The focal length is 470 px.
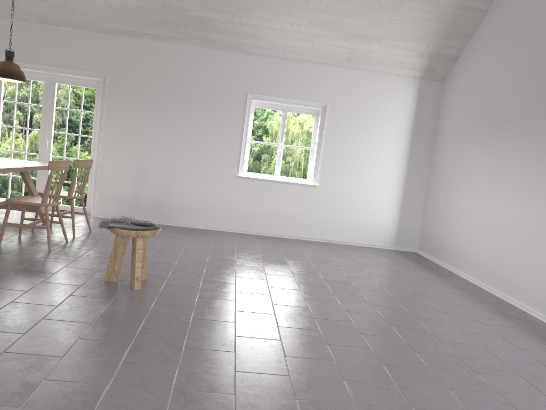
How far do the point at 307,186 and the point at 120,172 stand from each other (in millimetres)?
2779

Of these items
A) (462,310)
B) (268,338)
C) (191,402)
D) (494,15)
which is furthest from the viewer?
(494,15)

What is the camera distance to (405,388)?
2633mm

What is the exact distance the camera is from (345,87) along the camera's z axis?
7.08 meters

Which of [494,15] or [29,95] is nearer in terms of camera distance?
[494,15]

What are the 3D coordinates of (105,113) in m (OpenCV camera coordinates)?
(-2.43, -1.32, 6.85)

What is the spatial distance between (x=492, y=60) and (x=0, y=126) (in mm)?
6825

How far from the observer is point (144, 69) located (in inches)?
269

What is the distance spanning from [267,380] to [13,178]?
6.09 meters

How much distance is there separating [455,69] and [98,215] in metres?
5.63

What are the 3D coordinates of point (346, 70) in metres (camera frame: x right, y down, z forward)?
(1.09, -2.00, 7.05)

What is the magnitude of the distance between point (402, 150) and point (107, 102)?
4445mm

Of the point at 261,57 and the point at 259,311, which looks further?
the point at 261,57

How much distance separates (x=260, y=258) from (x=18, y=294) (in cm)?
275

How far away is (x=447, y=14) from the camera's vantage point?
20.2 ft

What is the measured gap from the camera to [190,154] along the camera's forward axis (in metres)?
7.01

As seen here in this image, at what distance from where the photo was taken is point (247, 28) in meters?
6.50

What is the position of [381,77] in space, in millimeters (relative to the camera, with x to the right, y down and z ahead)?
(1631, -1919, 7106)

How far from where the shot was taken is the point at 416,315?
159 inches

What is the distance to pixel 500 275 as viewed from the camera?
5136 millimetres

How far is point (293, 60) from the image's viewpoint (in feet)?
22.9

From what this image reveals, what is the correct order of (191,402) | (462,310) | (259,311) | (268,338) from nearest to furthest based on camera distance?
(191,402) → (268,338) → (259,311) → (462,310)

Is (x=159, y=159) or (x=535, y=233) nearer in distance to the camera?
(x=535, y=233)
